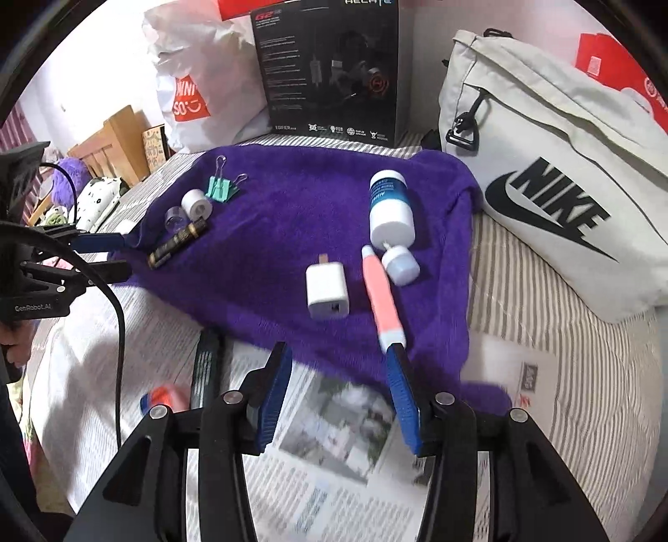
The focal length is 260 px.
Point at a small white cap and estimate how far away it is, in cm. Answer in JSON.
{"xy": [400, 265], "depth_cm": 17.9}
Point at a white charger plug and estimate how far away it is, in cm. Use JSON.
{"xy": [327, 291], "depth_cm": 16.4}
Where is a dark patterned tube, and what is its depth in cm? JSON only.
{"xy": [178, 243], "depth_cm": 22.8}
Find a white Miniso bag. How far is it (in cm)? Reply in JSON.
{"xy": [196, 92], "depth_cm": 24.8}
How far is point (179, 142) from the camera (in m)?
0.37
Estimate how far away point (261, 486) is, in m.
0.12
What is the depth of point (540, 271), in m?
0.20
